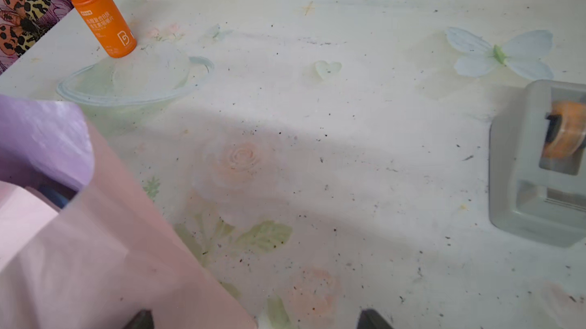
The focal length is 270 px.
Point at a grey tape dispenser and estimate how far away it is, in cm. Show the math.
Location: (548, 207)
Edges: (541, 241), (556, 81)
Size in the image = sqrt((556 - 541)^2 + (241 - 81)^2) = 161 px
Real size ≈ 12.2 cm
Distance = focal length * real size / size in the image = 270 * 12.2 / 161 = 20.5 cm
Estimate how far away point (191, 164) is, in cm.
31.8
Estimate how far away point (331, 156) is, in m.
0.29
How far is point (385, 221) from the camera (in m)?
0.24
